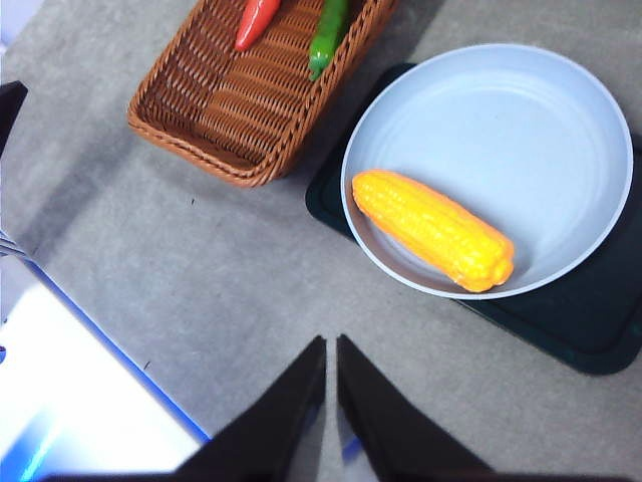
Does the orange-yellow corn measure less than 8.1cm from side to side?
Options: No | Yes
Yes

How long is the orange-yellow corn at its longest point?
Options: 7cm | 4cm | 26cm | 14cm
14cm

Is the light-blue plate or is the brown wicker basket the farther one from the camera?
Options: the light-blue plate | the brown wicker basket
the brown wicker basket

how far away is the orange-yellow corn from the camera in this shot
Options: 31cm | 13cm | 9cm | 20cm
31cm

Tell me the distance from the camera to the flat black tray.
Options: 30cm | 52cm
30cm

